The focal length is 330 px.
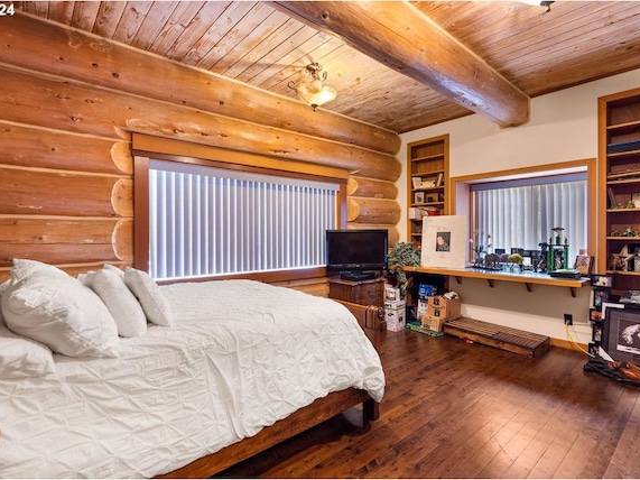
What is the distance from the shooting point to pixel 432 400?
2388mm

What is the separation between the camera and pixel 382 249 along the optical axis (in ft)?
13.7

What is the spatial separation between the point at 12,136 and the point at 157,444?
235 cm

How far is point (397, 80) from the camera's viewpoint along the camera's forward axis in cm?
325

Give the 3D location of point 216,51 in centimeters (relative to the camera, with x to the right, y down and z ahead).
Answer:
(-86, -158, 274)

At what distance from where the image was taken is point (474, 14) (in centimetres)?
225

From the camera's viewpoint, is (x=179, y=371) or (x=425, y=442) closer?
(x=179, y=371)

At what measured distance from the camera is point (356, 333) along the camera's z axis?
204 centimetres

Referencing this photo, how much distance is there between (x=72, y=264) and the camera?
2.51 metres

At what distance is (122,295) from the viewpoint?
153 cm

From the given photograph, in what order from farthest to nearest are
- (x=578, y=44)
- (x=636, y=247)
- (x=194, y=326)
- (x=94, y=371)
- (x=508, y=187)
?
(x=508, y=187)
(x=636, y=247)
(x=578, y=44)
(x=194, y=326)
(x=94, y=371)

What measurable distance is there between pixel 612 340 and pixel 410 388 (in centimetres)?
195

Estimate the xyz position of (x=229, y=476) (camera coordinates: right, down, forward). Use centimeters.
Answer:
(-46, 121, 168)

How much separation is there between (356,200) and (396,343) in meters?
1.92

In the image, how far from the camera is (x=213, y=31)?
248 cm

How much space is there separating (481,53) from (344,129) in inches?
69.9

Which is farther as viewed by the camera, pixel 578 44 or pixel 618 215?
pixel 618 215

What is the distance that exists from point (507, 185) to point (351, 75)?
2444 mm

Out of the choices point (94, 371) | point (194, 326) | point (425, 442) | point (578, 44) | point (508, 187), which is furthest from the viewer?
point (508, 187)

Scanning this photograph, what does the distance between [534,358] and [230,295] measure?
2.96 m

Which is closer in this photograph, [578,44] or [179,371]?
[179,371]

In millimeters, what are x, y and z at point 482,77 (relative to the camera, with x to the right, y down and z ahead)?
(1430, -1422, 2868)

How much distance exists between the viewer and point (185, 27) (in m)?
2.43
